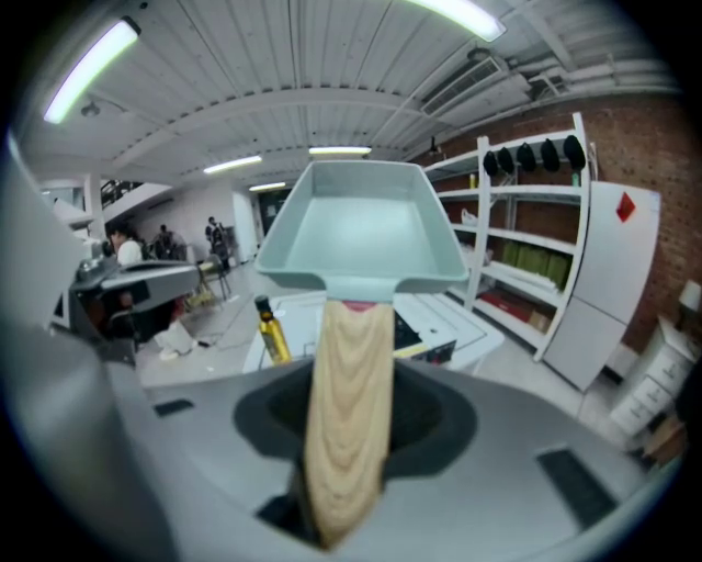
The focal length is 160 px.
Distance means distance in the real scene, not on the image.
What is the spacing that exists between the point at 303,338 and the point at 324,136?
3.98 m

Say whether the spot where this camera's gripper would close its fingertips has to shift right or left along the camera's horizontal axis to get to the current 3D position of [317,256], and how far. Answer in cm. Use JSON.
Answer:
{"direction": "left", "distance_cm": 2.6}

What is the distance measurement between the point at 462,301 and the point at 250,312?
3.12 m

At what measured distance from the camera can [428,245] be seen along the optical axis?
14.2 centimetres

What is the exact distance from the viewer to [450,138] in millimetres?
2101

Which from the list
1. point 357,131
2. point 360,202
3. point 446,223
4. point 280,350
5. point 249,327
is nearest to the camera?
point 446,223

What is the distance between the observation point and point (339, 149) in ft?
9.16

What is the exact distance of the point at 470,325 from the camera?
0.50m

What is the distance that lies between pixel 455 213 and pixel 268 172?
18.705ft

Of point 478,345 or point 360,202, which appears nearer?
point 360,202

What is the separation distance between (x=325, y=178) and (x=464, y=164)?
8.067ft

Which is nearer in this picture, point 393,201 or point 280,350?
point 393,201

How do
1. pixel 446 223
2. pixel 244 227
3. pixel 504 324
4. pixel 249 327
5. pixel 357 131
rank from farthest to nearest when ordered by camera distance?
1. pixel 244 227
2. pixel 357 131
3. pixel 249 327
4. pixel 504 324
5. pixel 446 223

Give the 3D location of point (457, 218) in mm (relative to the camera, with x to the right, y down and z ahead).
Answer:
(1687, -943, 2395)

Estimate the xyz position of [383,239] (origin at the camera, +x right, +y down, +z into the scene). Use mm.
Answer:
(25, -33, 147)

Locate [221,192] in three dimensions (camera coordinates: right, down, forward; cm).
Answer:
(-431.8, -266.0, 404.1)

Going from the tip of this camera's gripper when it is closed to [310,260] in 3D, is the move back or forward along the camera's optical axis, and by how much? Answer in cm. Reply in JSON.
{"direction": "forward", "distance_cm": 3.0}

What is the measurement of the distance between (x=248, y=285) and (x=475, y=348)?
3.83 meters

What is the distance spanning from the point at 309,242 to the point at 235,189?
648.1 centimetres

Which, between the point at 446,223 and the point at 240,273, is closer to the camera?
the point at 446,223

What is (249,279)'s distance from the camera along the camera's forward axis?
140.25 inches

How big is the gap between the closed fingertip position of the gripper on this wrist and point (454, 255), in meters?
0.11

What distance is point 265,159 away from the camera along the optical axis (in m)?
3.22

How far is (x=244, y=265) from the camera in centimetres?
496.1

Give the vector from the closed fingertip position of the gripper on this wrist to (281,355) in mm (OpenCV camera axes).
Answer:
(-187, 153, 275)

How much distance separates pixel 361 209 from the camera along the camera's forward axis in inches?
6.62

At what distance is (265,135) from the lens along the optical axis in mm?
2383
